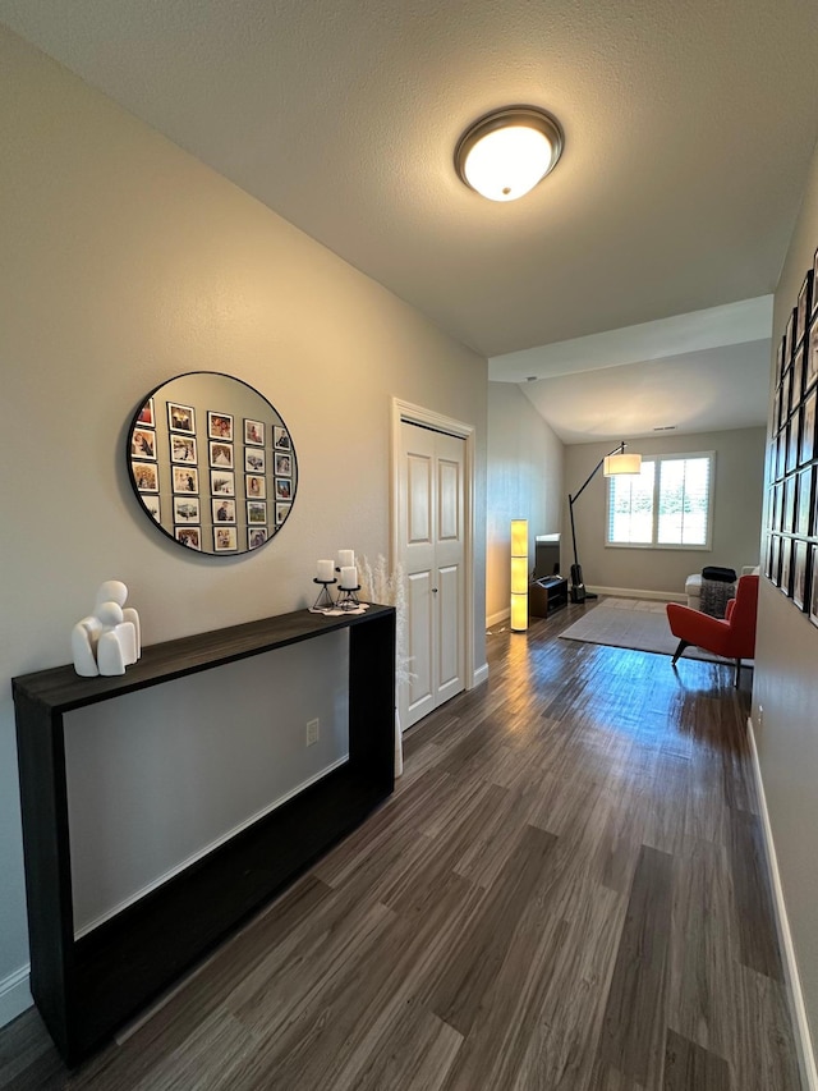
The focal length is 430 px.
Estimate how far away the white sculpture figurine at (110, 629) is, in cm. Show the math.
Edge pixels: (106, 581), (106, 677)
Real size ~ 27.6 cm
Apparent size = 677 - 581 = 96 px
Depth = focal length * real size / apparent size = 430 * 27.6 / 96 = 123.6 cm
